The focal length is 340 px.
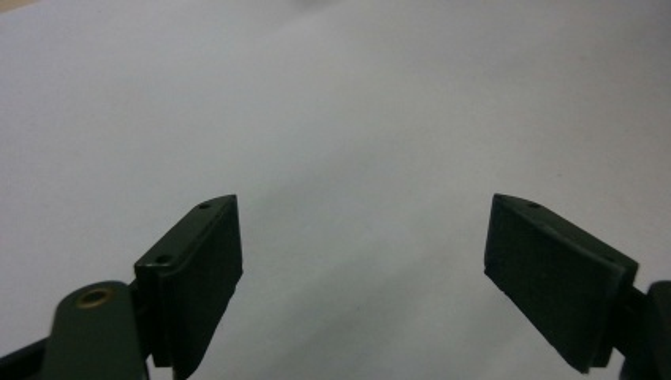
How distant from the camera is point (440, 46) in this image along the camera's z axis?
22.6cm

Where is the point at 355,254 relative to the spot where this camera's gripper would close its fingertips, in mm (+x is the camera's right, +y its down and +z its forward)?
(-1, 20, 36)

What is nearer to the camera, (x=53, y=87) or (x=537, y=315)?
(x=537, y=315)

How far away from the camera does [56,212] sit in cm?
16.9

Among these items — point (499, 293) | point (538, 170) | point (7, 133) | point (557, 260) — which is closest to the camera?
point (557, 260)

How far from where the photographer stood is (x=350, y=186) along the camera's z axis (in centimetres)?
16.9

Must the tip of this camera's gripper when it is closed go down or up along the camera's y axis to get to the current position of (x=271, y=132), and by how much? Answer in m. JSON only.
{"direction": "up", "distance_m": 0.040}

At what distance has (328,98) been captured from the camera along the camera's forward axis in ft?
0.669

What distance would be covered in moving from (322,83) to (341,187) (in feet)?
0.260

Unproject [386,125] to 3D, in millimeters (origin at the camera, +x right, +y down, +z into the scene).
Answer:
(28, -36, 190)

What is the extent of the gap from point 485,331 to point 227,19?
26.2 centimetres

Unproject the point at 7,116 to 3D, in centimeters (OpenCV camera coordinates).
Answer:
(-20.1, -4.5, 20.9)

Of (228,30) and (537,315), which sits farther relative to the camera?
(228,30)

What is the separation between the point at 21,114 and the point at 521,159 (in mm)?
291

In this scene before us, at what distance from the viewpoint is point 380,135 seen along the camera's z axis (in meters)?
0.186

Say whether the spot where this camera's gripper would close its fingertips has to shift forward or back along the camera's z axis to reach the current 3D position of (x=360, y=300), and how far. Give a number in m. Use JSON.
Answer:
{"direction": "forward", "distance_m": 0.024}

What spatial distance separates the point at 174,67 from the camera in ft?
0.749

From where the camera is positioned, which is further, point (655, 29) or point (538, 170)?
point (655, 29)

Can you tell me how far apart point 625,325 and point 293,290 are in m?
0.107

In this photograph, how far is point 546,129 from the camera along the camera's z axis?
183 millimetres

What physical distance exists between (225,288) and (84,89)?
209 mm

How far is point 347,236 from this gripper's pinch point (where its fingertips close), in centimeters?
4.3

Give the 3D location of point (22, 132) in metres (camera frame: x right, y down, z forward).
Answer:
(-0.185, -0.034, 0.201)

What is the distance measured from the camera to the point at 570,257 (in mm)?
69

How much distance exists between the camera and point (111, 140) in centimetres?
19.5

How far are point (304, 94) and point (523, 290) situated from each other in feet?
0.531

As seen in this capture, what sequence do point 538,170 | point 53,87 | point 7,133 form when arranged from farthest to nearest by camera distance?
point 53,87, point 7,133, point 538,170
